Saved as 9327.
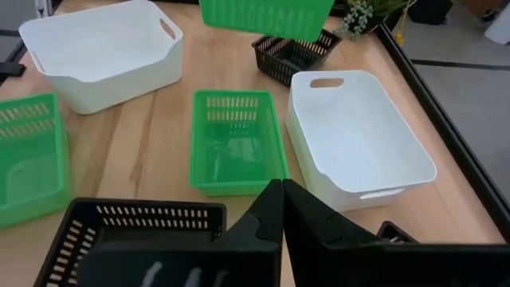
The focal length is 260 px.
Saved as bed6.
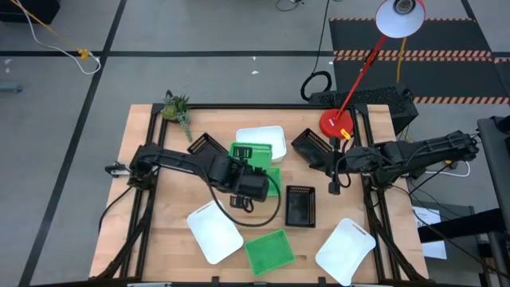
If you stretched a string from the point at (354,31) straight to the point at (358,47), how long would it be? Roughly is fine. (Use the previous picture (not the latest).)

Between the point at (354,31) and the point at (358,47), the distance is 4 centimetres.

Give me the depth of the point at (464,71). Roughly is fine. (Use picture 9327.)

From where the picture was taken, the point at (464,71) is about 198 centimetres away.

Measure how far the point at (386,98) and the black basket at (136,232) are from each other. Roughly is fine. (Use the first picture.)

The direct distance between the point at (386,98) and the black basket at (136,232) works out to 36 centimetres.

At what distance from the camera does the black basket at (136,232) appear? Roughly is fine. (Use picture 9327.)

The camera depth at the black basket at (136,232) is 28 centimetres.

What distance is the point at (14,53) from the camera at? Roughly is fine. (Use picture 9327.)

Looking through the camera, the point at (14,53) is about 43 centimetres away.

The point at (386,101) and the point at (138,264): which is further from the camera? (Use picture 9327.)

As for the point at (386,101) and the point at (138,264), the farther away is the point at (386,101).

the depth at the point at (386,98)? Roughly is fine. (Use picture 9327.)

The distance between the camera and the point at (386,98) comes out to 36 centimetres.

